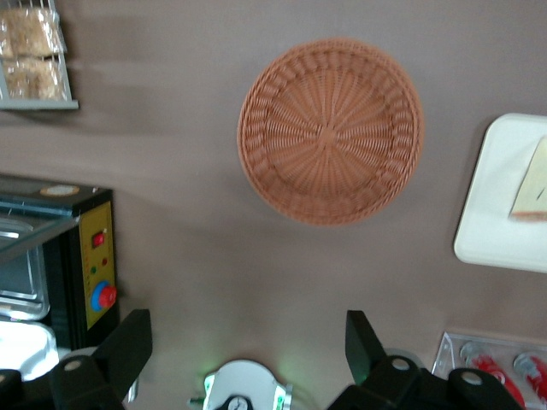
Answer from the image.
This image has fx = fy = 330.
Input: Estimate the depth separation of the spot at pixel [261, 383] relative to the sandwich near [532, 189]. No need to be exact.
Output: Around 127 millimeters.
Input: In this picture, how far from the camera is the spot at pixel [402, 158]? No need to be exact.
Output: Around 536 millimeters.
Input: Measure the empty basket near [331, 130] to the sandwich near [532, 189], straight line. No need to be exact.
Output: Around 364 millimeters.
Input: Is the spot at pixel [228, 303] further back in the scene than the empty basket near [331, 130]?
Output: Yes.
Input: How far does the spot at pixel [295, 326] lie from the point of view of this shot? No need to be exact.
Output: Around 704 millimeters.
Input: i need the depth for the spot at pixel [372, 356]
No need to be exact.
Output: Around 113 millimeters.
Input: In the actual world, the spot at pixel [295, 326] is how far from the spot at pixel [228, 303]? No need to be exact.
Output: Around 150 millimeters.
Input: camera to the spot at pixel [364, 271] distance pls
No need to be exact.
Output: Around 650 millimeters.
